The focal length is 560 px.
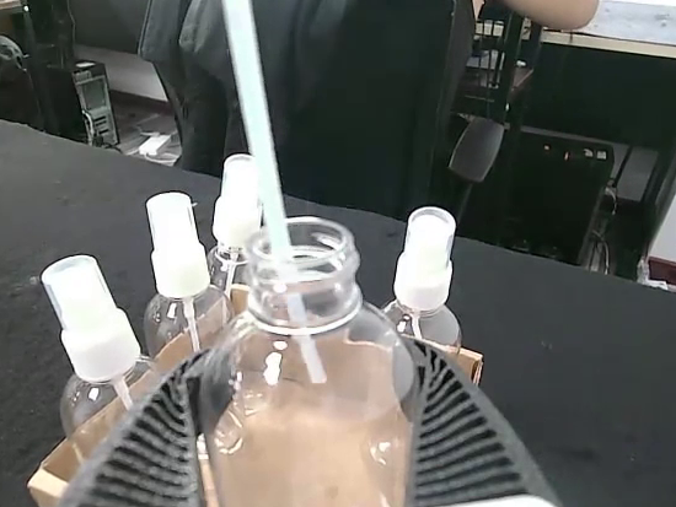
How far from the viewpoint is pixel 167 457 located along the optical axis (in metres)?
0.09

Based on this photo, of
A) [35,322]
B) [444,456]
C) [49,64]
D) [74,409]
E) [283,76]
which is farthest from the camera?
[49,64]

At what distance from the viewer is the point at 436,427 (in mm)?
96

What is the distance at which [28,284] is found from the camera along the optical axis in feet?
1.30

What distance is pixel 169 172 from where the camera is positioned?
0.54m

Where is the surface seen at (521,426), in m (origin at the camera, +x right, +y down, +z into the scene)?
(0.098, 0.093, 0.299)

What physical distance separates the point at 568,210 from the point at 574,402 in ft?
3.90

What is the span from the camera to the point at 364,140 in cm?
68.8

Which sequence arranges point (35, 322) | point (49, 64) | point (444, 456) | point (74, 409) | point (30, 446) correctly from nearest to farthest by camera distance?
point (444, 456) → point (74, 409) → point (30, 446) → point (35, 322) → point (49, 64)

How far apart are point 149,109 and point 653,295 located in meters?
2.17

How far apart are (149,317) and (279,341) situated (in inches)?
6.16

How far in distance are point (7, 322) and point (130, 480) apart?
328 mm

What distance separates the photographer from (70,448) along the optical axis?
8.62 inches

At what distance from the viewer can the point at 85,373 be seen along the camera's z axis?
0.622 ft

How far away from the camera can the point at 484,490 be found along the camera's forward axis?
0.277 ft

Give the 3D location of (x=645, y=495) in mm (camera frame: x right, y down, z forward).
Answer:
(149, 117, 269)

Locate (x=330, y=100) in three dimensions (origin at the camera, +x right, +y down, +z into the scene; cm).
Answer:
(-1.0, -18.4, 67.1)

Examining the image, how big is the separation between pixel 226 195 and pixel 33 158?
0.41 metres

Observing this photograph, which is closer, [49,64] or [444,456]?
[444,456]

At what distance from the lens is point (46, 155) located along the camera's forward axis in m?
0.57

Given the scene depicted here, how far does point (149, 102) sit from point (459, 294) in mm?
2104

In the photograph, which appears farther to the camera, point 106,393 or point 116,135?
point 116,135

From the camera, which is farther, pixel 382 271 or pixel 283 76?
pixel 283 76
